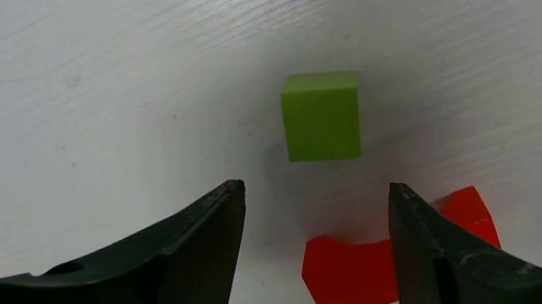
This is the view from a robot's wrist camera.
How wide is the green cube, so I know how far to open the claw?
2.5 centimeters

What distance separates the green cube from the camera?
14.2 centimeters

